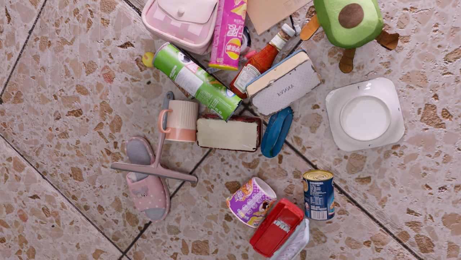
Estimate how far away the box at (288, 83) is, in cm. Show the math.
Edges: (253, 105), (314, 65)
Actual span parallel to the image plane: about 17.3 cm
Span in pixels = sqrt((314 - 253)^2 + (105 - 65)^2) = 73 px
Focal length: about 330 px
Distance from the camera = focal length * actual span / span in pixels = 330 * 17.3 / 73 = 78.2 cm
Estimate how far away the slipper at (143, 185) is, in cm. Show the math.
Edges: (127, 139), (161, 221)
Actual span parallel to the image plane: about 26.5 cm
Span in pixels = sqrt((161 - 127)^2 + (221 - 139)^2) = 89 px
Distance from the camera = focal length * actual span / span in pixels = 330 * 26.5 / 89 = 98.3 cm
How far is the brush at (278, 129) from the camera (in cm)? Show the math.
Edges: (288, 106), (268, 157)
Actual span parallel to the image plane: about 13.8 cm
Span in pixels = sqrt((288 - 268)^2 + (157 - 106)^2) = 55 px
Distance from the camera = focal length * actual span / span in pixels = 330 * 13.8 / 55 = 82.8 cm
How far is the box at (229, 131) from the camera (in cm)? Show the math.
Edges: (196, 130), (262, 134)
Actual span parallel to the image plane: about 17.3 cm
Span in pixels = sqrt((262 - 196)^2 + (134 - 130)^2) = 66 px
Distance from the camera = focal length * actual span / span in pixels = 330 * 17.3 / 66 = 86.5 cm
